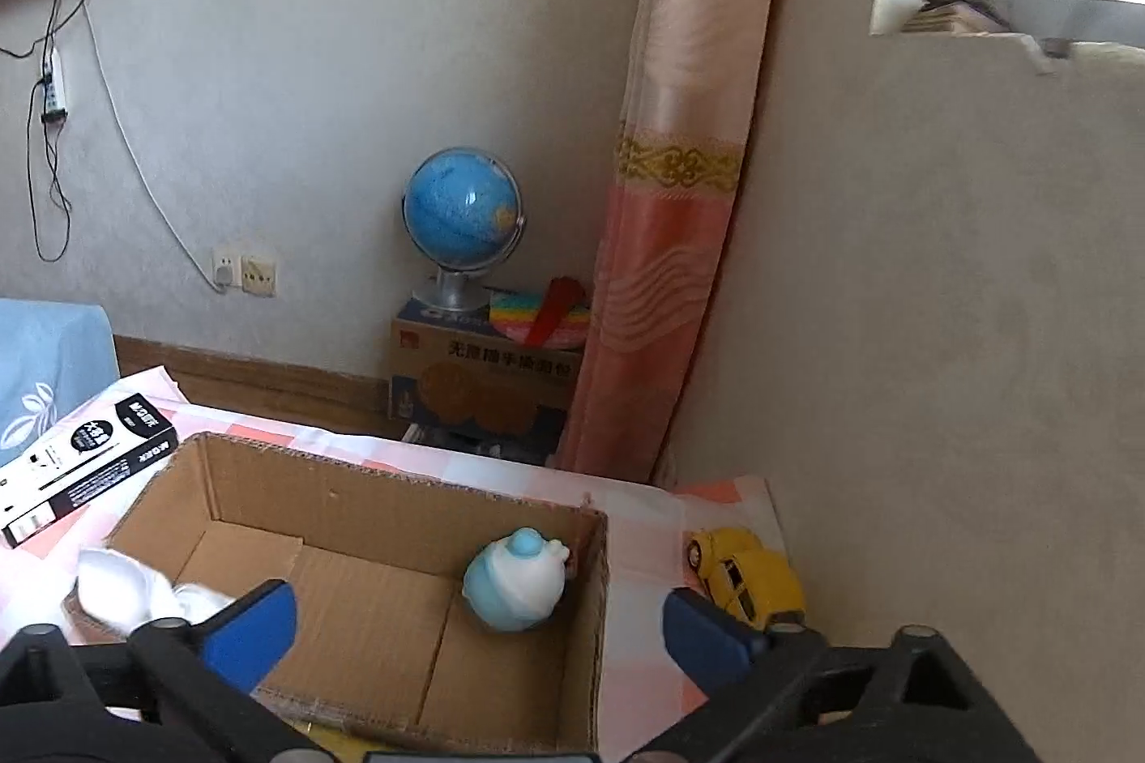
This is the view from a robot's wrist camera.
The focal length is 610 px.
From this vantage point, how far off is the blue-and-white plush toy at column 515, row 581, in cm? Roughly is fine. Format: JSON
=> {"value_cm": 28}
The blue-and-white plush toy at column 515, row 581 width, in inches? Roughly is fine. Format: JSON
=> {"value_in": 2}
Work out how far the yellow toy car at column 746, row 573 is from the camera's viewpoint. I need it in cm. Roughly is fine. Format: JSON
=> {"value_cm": 31}
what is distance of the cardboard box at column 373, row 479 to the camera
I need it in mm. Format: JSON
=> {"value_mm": 307}
